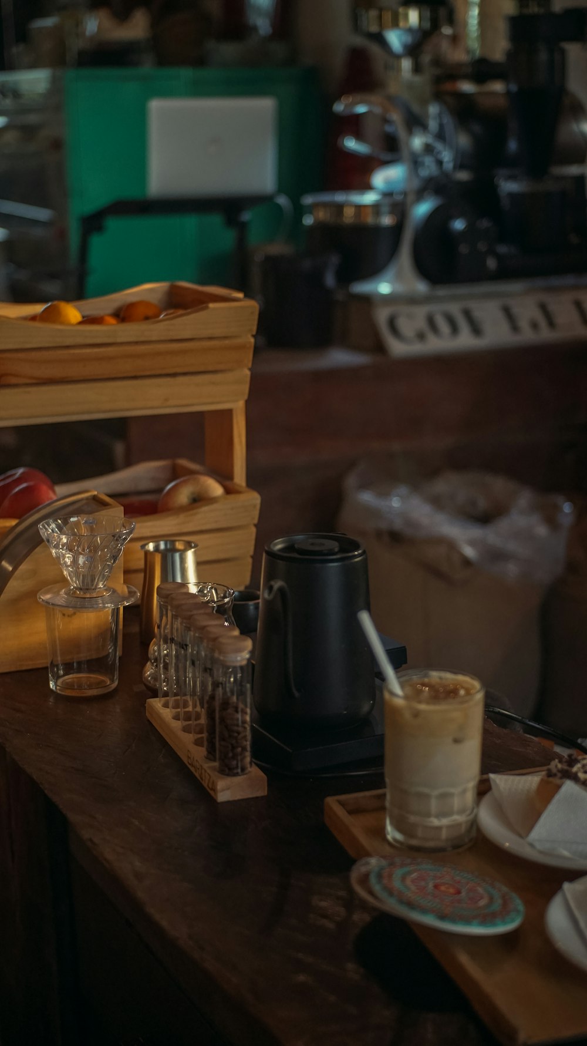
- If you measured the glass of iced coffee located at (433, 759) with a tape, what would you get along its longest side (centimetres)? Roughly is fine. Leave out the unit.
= 14
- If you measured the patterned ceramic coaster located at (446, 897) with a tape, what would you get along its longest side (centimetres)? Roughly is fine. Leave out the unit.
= 11
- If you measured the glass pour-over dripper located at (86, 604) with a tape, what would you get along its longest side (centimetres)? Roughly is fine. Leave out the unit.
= 17
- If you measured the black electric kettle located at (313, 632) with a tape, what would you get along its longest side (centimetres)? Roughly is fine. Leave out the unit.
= 16
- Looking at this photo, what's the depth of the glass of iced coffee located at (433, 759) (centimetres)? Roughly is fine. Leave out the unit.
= 131
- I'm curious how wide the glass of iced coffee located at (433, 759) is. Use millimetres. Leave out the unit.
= 71
